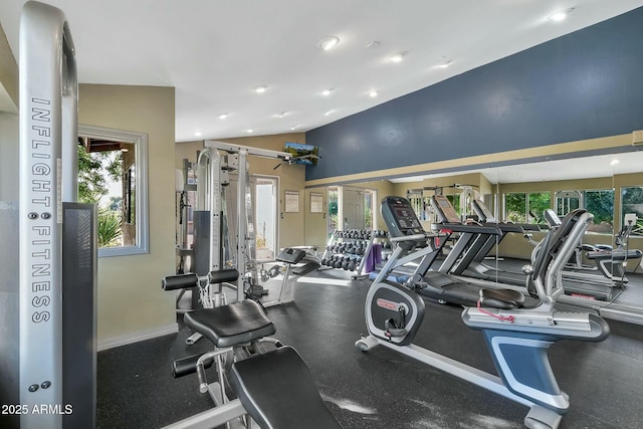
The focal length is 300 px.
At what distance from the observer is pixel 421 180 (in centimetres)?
539

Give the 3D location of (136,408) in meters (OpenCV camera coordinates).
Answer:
(-1.17, 1.22, 1.92)

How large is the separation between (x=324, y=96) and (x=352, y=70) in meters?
0.92

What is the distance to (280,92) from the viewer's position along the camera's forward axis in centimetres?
394

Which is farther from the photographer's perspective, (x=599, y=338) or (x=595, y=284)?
(x=595, y=284)

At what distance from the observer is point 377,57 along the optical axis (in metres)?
3.51

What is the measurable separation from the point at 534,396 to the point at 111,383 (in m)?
2.81

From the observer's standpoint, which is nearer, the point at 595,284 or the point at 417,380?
the point at 417,380

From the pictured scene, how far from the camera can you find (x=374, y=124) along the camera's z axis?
19.5 ft

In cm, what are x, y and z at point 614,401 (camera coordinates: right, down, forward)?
(195, 124, 202)

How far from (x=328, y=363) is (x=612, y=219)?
4.23m

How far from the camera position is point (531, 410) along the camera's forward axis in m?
1.78

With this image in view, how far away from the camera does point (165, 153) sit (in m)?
3.05

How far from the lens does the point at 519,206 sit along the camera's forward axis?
4.72 meters

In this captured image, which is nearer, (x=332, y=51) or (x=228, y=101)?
(x=332, y=51)

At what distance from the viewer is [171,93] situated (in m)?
3.07

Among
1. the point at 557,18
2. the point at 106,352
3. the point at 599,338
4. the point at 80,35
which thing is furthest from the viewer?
the point at 557,18

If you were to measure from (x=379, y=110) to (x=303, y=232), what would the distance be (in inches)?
125

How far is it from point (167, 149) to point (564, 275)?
5.55m

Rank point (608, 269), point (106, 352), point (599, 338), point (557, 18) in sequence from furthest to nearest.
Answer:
1. point (608, 269)
2. point (557, 18)
3. point (106, 352)
4. point (599, 338)

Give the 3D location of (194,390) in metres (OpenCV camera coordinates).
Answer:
(-0.88, 1.22, 2.11)

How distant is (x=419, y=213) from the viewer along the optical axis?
18.2 feet

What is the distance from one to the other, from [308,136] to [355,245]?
311 cm
